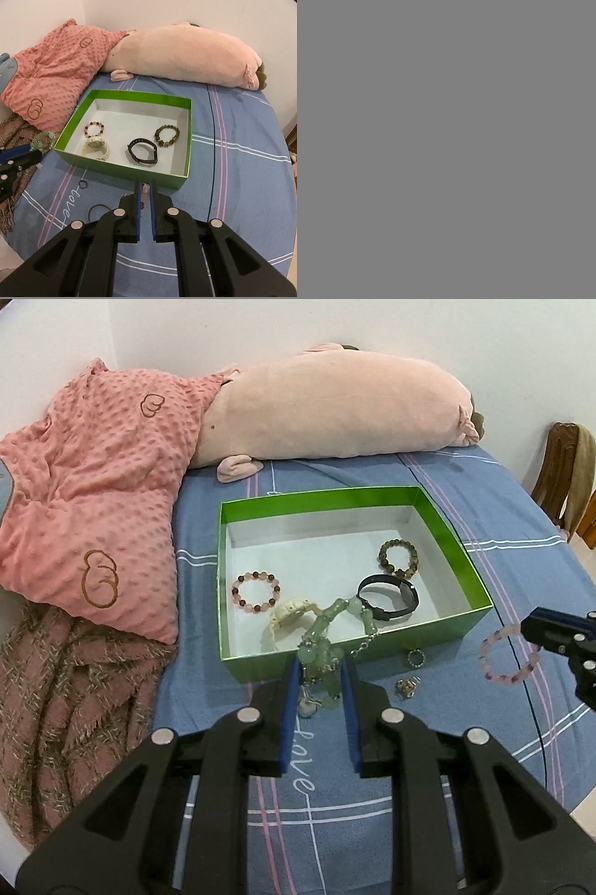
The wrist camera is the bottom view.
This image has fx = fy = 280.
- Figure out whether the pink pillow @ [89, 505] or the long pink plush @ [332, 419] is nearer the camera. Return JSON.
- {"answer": "pink pillow"}
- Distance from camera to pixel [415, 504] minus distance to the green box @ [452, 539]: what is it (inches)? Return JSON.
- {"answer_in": 2.8}
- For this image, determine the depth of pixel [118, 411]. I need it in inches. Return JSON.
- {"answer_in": 12.2}
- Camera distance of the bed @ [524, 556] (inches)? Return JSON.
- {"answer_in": 15.1}
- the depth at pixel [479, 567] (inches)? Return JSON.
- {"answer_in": 14.6}
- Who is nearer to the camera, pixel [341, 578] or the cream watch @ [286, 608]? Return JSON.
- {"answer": "cream watch @ [286, 608]"}
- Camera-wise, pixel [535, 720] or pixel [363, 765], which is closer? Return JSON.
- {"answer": "pixel [363, 765]"}
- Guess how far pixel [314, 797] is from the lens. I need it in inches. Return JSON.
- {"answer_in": 8.7}
